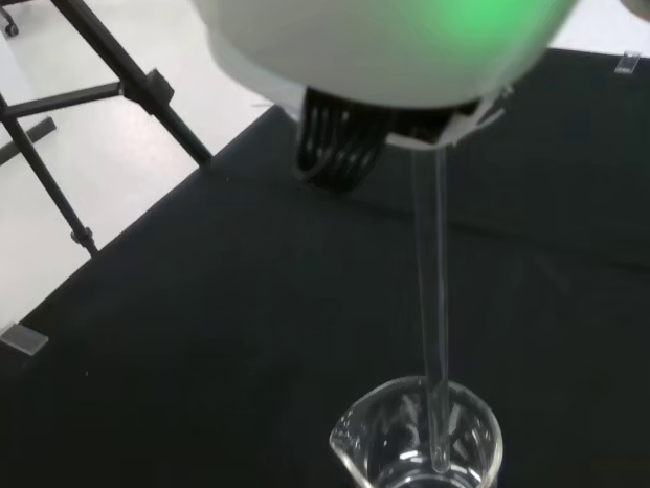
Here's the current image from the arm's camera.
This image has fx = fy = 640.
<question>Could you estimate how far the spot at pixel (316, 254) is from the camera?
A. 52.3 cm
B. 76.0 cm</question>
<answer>A.</answer>
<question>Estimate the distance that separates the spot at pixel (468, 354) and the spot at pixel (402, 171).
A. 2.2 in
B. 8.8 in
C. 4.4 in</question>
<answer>B.</answer>
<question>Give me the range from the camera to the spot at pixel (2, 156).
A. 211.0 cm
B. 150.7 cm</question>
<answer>A.</answer>
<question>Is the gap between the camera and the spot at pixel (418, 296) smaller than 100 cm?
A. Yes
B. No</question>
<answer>A.</answer>
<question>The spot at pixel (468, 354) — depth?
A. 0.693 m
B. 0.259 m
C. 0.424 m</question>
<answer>C.</answer>
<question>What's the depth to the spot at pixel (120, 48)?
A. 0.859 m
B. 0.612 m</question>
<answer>B.</answer>
